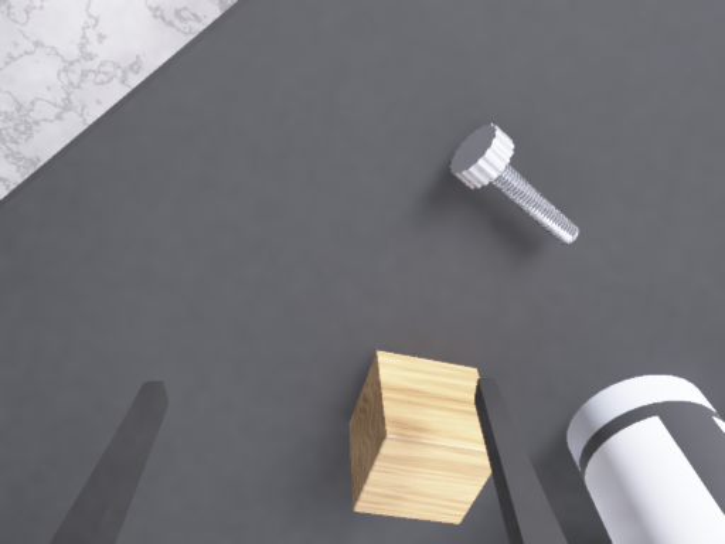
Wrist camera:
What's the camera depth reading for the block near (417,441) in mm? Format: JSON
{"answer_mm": 188}
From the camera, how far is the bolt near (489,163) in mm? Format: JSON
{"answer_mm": 161}
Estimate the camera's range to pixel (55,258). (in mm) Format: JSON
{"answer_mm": 191}
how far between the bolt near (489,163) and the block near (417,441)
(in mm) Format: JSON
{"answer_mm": 97}
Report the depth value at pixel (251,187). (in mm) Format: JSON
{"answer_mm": 181}
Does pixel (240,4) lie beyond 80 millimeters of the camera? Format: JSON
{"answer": true}
